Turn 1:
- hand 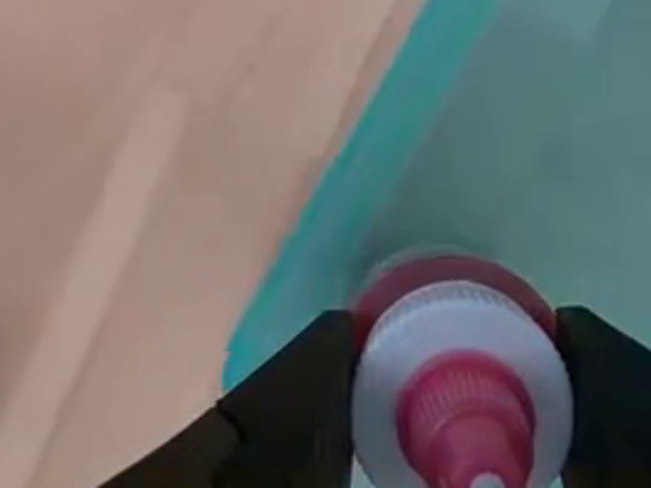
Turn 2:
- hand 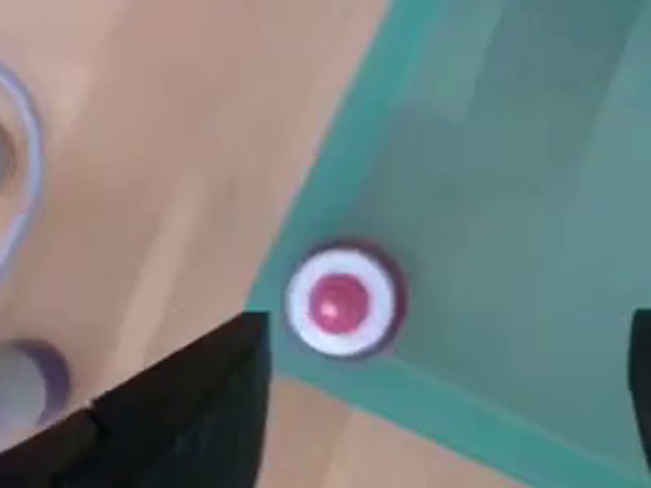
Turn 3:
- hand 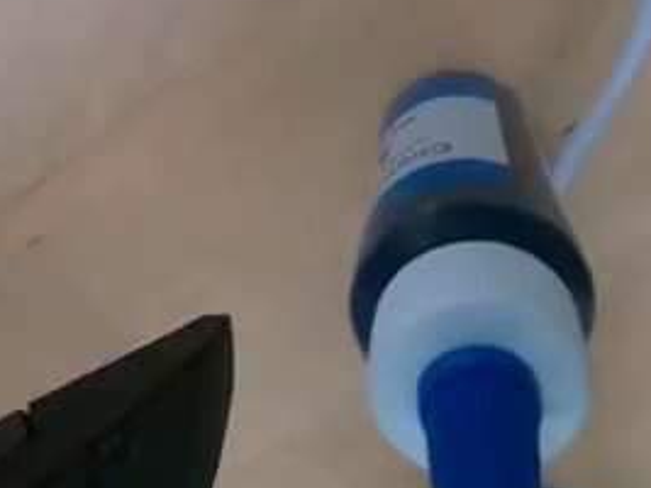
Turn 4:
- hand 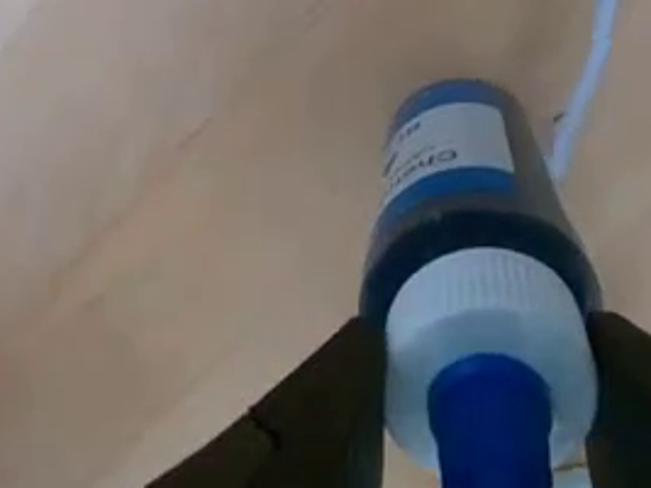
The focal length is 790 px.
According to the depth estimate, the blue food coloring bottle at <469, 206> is 11 centimetres from the camera.
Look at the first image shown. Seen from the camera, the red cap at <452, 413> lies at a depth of 8 centimetres.
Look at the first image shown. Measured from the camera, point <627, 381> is 8 centimetres away.
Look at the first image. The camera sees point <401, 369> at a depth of 9 centimetres.
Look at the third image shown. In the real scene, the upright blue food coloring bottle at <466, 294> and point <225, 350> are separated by 3 centimetres, point to point.
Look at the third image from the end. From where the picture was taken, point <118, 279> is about 31 centimetres away.
